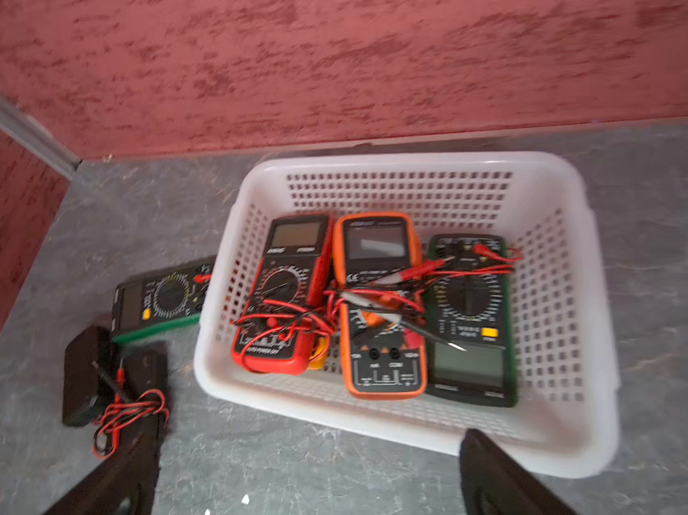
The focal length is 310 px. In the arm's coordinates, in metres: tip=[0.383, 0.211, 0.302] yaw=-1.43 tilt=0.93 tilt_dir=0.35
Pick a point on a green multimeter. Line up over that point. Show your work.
Green multimeter: pixel (161, 298)
Going straight down, the gripper lands at: (374, 437)
Offset right in the image ≈ -0.287 m
Offset up in the image ≈ 0.168 m
Image right, in the arm's axes = (cos(yaw), sin(yaw)) = (cos(-1.43), sin(-1.43)) = (0.140, -0.990)
Image up, in the arm's axes = (-sin(yaw), cos(yaw)) = (0.990, 0.140)
Move = offset right · image right + offset up · image up = -0.287 · (0.140, -0.990) + 0.168 · (0.990, 0.140) = (0.126, 0.308) m
New position = tip + move = (0.383, 0.211) + (0.126, 0.308) = (0.509, 0.519) m
Distance to move = √(0.126² + 0.308²) = 0.333 m
Lined up already (within 0.02 m)? 0.333 ≥ 0.02, so no
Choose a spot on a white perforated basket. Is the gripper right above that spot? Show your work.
White perforated basket: pixel (393, 166)
Going straight down, the gripper lands at: (374, 437)
Offset right in the image ≈ 0.051 m
Offset up in the image ≈ 0.256 m
Image right, in the arm's axes = (cos(yaw), sin(yaw)) = (cos(-1.43), sin(-1.43)) = (0.140, -0.990)
Image up, in the arm's axes = (-sin(yaw), cos(yaw)) = (0.990, 0.140)
Move = offset right · image right + offset up · image up = 0.051 · (0.140, -0.990) + 0.256 · (0.990, 0.140) = (0.261, -0.015) m
New position = tip + move = (0.383, 0.211) + (0.261, -0.015) = (0.644, 0.196) m
Distance to move = √(0.261² + (-0.015)²) = 0.261 m
Lined up (within 0.02 m)? 0.261 ≥ 0.02, so no
